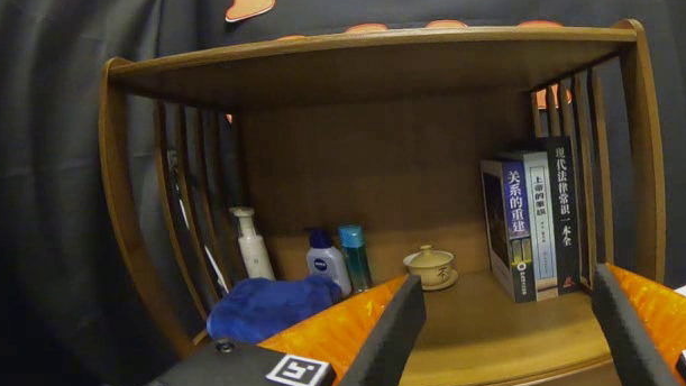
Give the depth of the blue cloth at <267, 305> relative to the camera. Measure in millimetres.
Maybe 469 millimetres.
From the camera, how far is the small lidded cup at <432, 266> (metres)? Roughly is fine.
The depth is 0.54 metres.
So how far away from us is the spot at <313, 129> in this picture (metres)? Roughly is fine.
About 0.63 metres from the camera.
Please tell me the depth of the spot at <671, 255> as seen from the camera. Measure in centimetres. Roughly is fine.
Approximately 94 centimetres.
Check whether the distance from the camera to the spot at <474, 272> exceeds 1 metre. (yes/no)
No
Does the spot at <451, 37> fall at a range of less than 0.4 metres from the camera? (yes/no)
Yes
